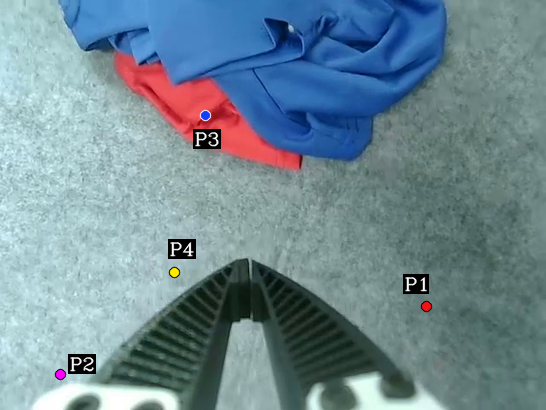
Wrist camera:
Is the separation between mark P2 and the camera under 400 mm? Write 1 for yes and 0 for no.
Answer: 1
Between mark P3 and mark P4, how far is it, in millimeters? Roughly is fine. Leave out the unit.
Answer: 113
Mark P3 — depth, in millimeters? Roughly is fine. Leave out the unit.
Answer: 267
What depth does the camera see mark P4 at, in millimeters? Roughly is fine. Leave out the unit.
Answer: 277
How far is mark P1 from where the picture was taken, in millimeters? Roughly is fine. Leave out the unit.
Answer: 263
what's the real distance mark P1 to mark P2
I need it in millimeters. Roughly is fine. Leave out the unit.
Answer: 260
